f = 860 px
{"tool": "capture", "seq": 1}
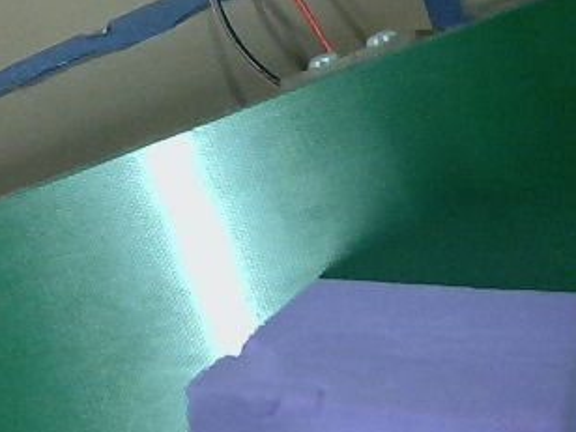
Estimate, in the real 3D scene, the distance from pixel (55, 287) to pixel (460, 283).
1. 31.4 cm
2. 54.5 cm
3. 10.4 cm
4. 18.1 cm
3
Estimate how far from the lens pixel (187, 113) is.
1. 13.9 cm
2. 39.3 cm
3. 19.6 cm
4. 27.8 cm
4
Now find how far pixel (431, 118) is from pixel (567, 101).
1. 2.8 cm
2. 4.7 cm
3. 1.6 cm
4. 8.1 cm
1
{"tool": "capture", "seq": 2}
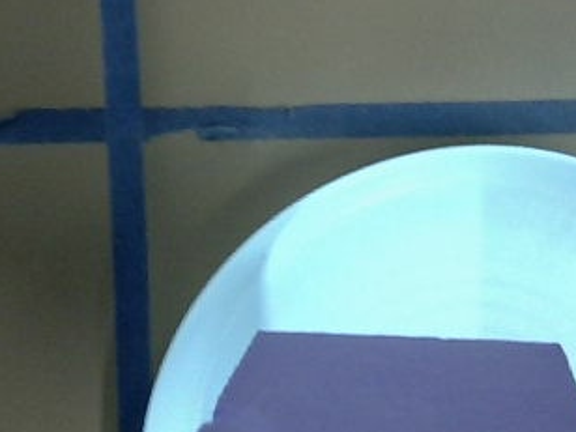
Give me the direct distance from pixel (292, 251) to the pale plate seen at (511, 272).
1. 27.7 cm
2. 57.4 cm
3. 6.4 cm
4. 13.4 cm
3
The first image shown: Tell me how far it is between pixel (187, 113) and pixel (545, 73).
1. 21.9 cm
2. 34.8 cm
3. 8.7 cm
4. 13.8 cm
4
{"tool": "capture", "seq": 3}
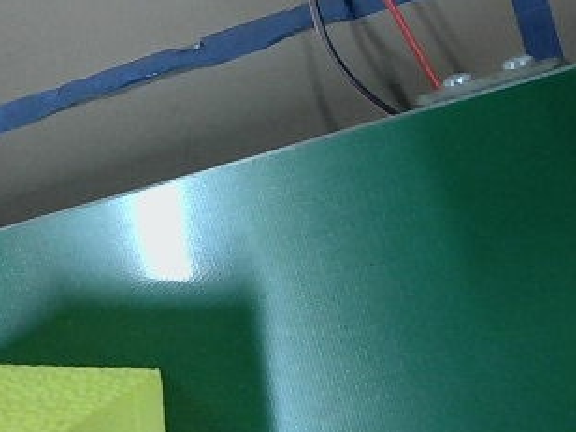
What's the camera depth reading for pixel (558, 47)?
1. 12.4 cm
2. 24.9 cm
2
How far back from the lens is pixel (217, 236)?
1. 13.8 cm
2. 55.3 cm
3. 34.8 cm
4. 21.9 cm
4
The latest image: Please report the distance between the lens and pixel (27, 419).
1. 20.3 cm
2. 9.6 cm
1
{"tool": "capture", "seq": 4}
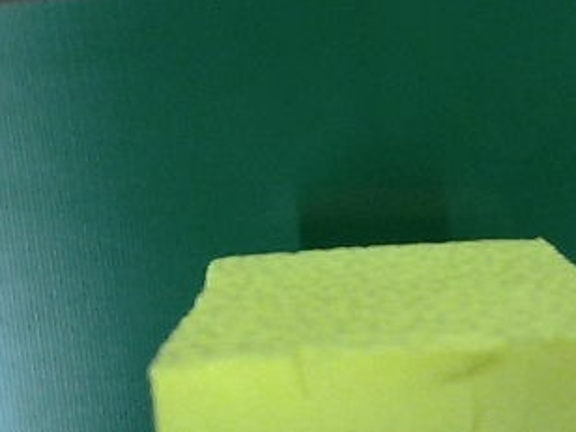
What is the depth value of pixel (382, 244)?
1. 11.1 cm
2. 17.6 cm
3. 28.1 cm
2
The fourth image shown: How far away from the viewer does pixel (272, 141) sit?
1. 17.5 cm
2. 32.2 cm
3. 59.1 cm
1
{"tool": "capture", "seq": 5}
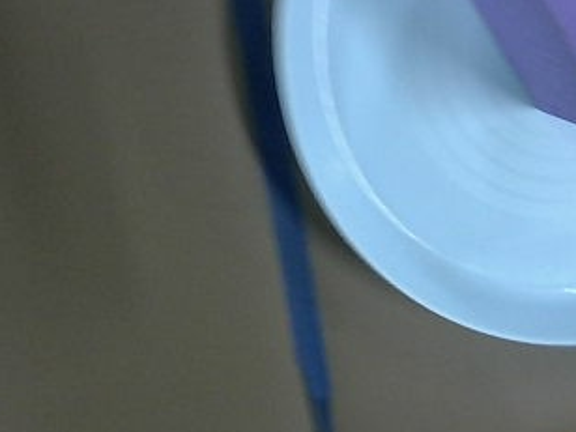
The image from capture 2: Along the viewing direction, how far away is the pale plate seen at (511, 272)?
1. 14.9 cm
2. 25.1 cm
2
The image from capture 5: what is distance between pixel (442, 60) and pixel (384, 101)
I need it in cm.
2.2 cm
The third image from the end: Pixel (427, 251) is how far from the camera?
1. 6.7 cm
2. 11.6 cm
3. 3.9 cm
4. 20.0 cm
4
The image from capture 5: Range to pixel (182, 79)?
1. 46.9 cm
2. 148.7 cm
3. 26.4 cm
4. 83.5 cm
3
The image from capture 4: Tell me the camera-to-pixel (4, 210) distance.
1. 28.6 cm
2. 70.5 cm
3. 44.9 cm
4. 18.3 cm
4
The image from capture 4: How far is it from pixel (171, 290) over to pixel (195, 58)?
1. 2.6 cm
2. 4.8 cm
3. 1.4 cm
2
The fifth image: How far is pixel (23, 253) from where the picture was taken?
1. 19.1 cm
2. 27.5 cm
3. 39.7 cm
2
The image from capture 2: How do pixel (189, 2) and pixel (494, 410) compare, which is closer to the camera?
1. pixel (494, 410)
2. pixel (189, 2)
1
